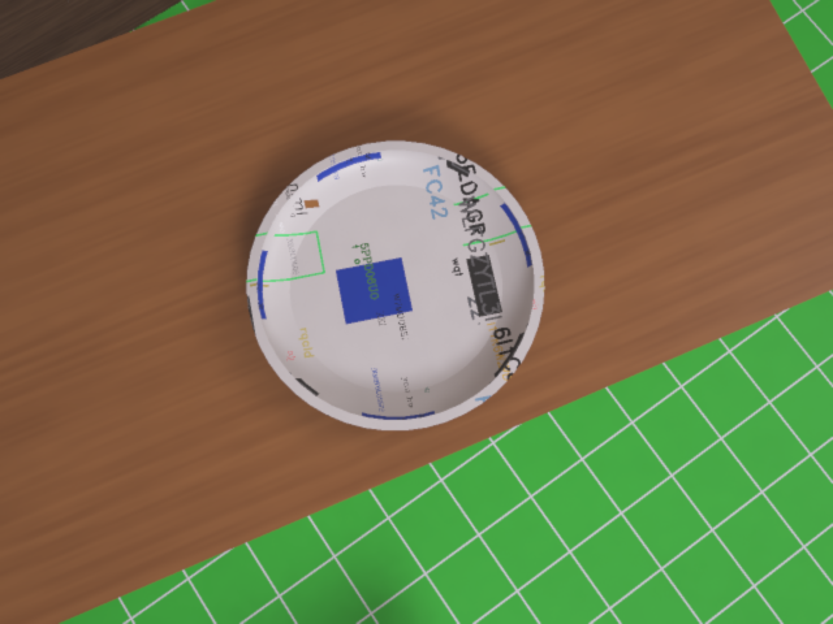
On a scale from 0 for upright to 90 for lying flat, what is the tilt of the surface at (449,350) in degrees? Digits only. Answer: 90
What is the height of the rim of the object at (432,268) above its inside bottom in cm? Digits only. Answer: 1
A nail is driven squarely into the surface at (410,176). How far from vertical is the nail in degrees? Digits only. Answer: 24
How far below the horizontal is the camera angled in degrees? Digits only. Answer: 79
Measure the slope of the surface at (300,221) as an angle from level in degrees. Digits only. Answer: 25
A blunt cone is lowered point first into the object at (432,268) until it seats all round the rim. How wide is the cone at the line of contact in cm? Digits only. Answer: 14
